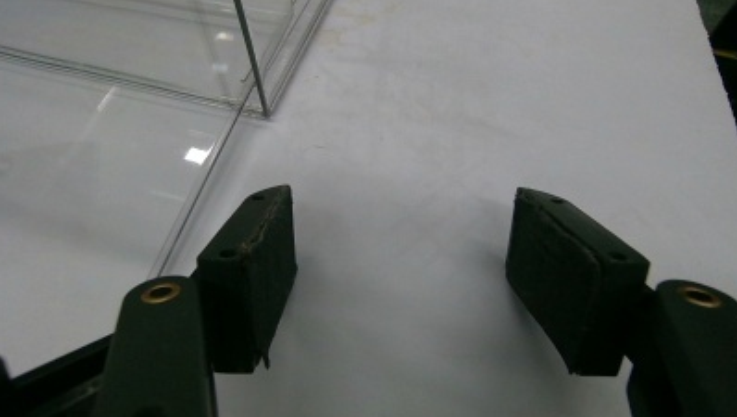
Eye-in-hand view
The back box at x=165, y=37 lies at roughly 0.152 m from the camera.
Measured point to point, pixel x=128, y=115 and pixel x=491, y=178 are 0.120 m apart.
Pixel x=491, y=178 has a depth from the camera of 0.125 m.
